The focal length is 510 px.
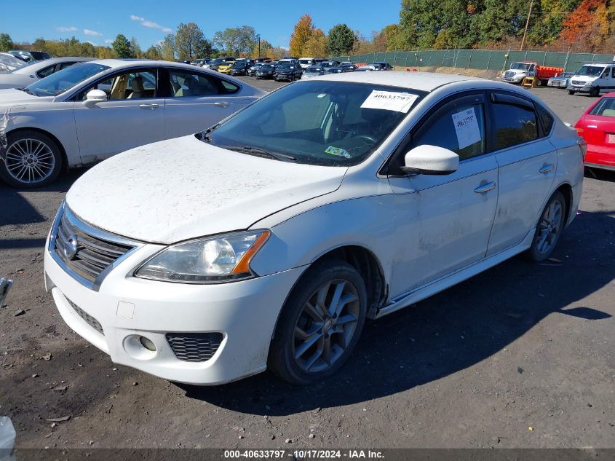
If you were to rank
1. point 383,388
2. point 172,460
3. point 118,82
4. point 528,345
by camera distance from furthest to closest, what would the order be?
1. point 118,82
2. point 528,345
3. point 383,388
4. point 172,460

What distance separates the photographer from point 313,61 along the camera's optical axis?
5875 centimetres

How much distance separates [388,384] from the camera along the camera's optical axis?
301 centimetres

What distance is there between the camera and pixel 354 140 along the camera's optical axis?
3.32 m

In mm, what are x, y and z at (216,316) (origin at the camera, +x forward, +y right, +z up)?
(2350, -421, -398)

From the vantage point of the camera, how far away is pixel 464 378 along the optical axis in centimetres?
311

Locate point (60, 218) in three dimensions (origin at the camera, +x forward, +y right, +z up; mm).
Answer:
(3074, -1499, 71)

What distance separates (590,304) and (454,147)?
1.87m

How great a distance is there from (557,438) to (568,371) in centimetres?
73

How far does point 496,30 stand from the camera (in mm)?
69750

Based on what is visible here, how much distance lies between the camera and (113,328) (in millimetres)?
2463

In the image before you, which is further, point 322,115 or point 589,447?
point 322,115

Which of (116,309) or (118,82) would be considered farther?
(118,82)

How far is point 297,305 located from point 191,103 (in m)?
5.53

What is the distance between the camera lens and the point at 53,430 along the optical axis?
250 centimetres

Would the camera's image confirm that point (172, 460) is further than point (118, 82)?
No

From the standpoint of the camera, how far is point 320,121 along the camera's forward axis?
3.72 metres

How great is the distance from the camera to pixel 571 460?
2.51 metres

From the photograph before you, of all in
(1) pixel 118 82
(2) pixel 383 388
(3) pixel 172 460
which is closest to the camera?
(3) pixel 172 460

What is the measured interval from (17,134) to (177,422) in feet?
17.0

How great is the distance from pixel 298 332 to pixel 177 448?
824mm

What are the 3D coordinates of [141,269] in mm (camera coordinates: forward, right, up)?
(2418, -790, -187)

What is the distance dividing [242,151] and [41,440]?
79.8 inches
